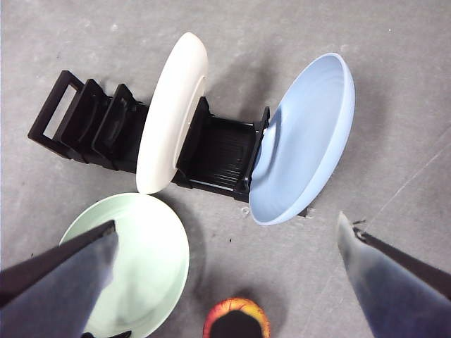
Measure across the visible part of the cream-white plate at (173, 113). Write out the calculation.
True span ≈ 17.3 cm
Edges: (143, 193), (198, 38)
Span in pixels = √((198 - 143)² + (193 - 38)²) = 164 px
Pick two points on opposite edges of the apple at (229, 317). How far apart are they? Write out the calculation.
True span ≈ 6.4 cm
Edges: (206, 317), (266, 317)
Span in pixels = 266 - 206 = 60 px
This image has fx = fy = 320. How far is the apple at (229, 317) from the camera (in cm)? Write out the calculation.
Depth = focal length · true span / span in pixels = 320 · 6.4 / 60 = 34.1 cm
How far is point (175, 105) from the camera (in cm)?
29.9
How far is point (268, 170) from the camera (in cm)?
42.9
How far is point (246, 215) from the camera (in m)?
0.43
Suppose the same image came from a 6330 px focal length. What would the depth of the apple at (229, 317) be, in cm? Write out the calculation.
Depth = focal length · true span / span in pixels = 6330 · 6.4 / 60 = 675.2 cm
